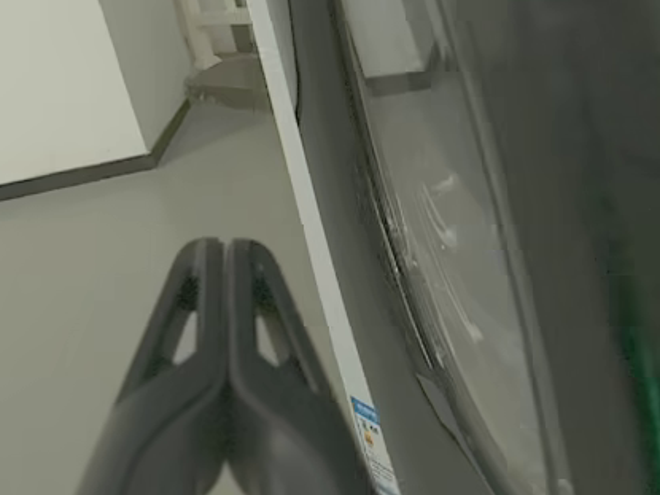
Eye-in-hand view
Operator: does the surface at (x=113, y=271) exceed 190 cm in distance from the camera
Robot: Nope.
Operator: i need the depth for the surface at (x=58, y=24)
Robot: About 143.8 cm.
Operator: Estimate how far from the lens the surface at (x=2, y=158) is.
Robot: About 157.9 cm.
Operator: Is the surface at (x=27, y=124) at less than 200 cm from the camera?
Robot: Yep.
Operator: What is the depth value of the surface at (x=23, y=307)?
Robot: About 120.0 cm.
